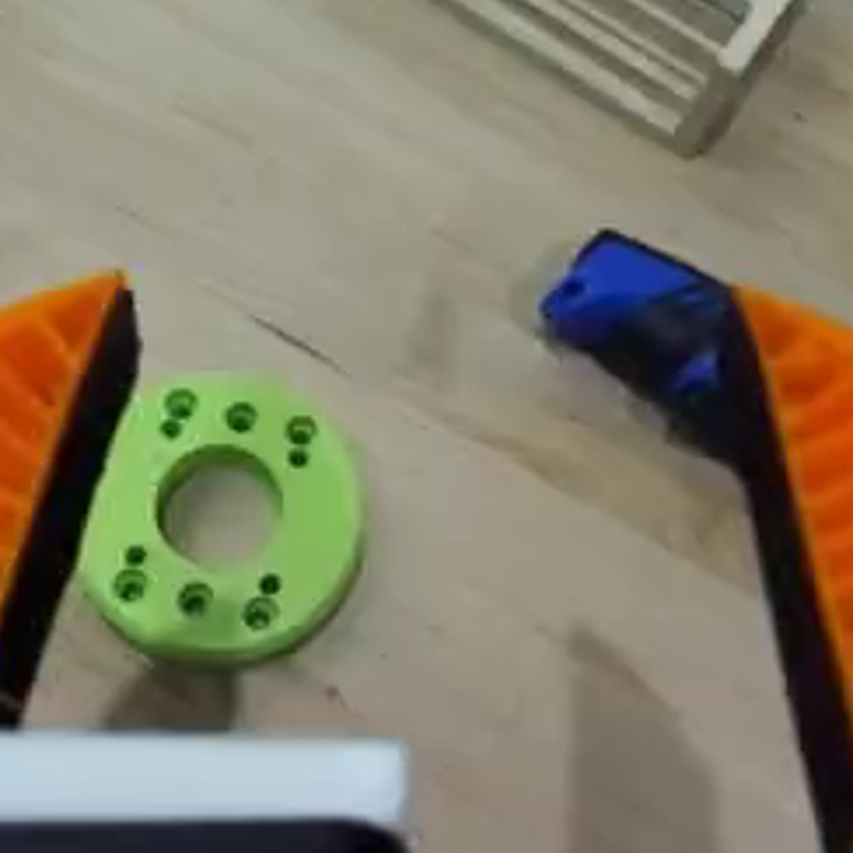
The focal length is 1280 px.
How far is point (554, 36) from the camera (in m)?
0.500
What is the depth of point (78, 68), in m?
0.471
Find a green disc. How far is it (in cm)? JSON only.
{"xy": [201, 613], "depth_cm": 36.6}
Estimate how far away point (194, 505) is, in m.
0.396
